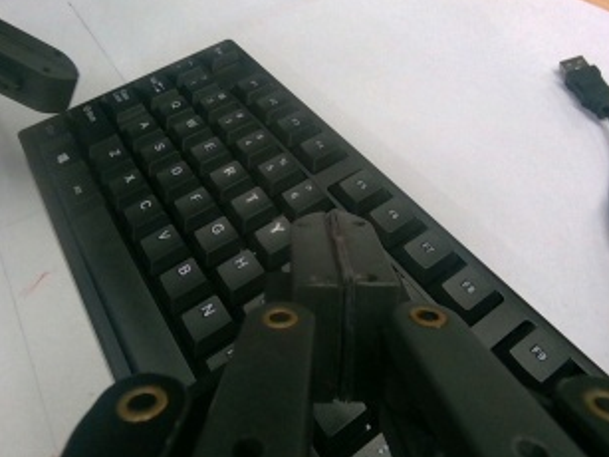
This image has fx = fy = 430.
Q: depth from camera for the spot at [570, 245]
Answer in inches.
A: 7.2
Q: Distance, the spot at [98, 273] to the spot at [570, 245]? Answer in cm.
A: 19.0
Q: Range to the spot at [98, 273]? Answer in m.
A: 0.160
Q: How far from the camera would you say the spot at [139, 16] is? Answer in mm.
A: 300
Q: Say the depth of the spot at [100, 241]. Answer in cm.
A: 16.8
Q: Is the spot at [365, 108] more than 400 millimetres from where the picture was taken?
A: No
